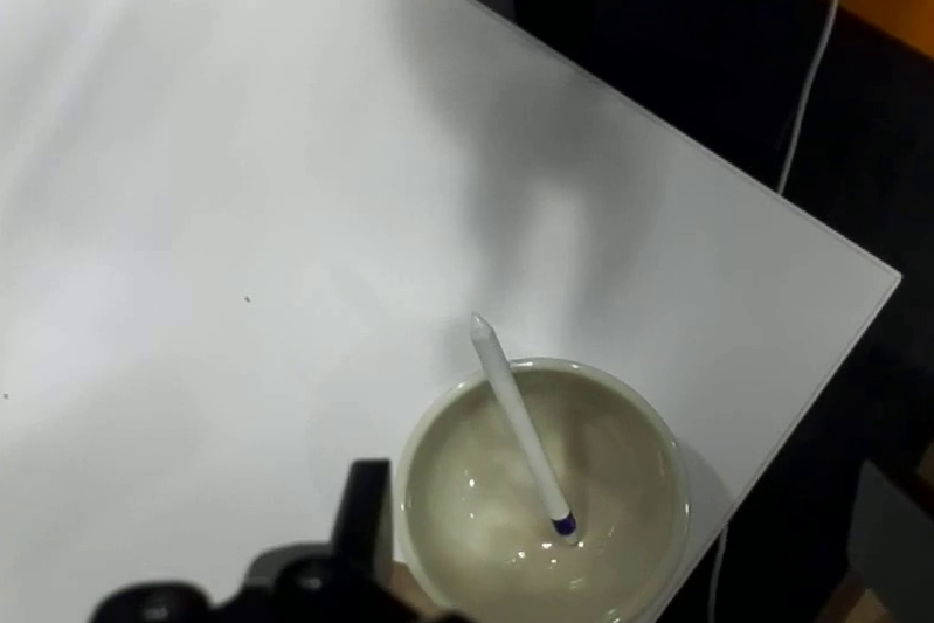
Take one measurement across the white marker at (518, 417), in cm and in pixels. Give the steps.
Real size ≈ 12.5 cm
Edge pixels: (473, 316), (575, 542)
Apparent size = √((575 − 473)² + (542 − 316)²) = 248 px
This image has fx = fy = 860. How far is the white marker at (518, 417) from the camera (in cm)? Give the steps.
Depth = focal length × real size ÷ apparent size = 860 × 12.5 ÷ 248 = 43.3 cm
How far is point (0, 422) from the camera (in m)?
0.458
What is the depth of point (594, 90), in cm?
42.4
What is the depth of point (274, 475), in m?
0.450
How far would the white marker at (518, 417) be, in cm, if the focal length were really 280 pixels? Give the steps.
Depth = focal length × real size ÷ apparent size = 280 × 12.5 ÷ 248 = 14.1 cm
